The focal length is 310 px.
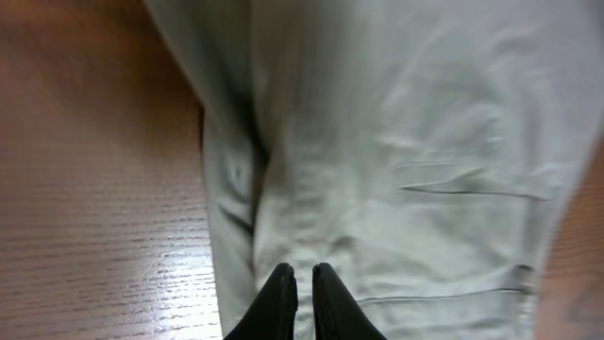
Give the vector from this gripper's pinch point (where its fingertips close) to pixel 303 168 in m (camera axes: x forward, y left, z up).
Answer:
(0.064, 0.000, 0.035)

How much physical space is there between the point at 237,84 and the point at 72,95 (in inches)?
2.75

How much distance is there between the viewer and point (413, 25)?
0.168 m

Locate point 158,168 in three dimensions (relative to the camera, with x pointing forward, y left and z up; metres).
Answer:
(0.147, 0.070, 0.001)

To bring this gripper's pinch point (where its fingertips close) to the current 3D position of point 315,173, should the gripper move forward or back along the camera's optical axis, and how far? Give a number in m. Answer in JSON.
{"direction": "forward", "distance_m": 0.067}

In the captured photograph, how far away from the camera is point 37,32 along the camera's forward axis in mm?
122

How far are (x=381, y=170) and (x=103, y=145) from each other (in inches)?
5.57

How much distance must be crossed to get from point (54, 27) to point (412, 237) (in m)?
0.207

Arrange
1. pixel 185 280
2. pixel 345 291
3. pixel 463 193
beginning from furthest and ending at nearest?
pixel 463 193 > pixel 185 280 > pixel 345 291

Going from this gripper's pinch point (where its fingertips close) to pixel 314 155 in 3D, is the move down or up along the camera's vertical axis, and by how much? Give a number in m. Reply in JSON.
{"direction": "up", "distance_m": 0.042}

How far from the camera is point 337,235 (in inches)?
6.88

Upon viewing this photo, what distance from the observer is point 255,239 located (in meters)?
0.158

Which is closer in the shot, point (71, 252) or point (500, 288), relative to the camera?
point (71, 252)

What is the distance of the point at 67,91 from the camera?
12.8 centimetres

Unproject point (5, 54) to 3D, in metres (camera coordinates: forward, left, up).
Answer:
(0.119, 0.118, 0.046)

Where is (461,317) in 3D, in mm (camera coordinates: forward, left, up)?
(213, -110, -103)

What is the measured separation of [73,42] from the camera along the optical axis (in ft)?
0.413

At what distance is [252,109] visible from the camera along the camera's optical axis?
14.9 centimetres

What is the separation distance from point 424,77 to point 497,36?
6.5 centimetres

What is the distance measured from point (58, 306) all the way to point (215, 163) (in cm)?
9.8

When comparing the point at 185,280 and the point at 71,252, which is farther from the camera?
the point at 185,280

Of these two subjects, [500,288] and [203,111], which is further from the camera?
[500,288]

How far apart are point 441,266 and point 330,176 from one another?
0.331 ft

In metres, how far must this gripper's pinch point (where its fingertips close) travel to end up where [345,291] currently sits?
0.024

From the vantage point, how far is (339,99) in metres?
0.159

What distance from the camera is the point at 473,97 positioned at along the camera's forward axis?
19.4 centimetres

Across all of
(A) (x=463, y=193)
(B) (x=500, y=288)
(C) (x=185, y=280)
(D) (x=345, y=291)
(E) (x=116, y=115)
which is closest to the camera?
(D) (x=345, y=291)
